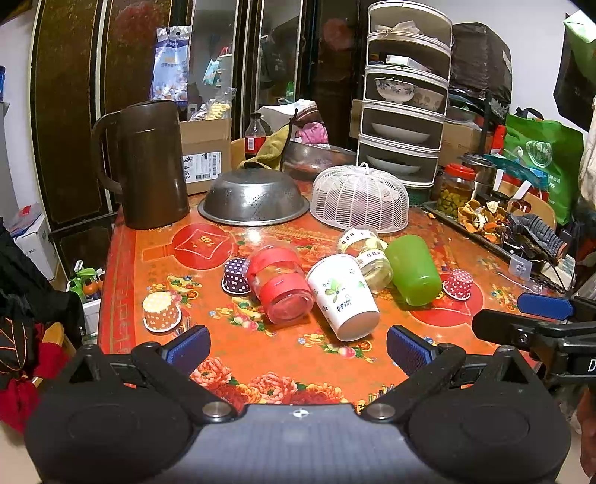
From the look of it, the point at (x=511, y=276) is 43.3 cm from the camera.
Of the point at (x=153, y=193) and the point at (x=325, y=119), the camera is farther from the point at (x=325, y=119).
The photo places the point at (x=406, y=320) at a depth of 33.5 cm.
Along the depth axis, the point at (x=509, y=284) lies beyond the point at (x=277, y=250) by 9.4 cm.
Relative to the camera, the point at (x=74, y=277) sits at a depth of 93.7 cm.
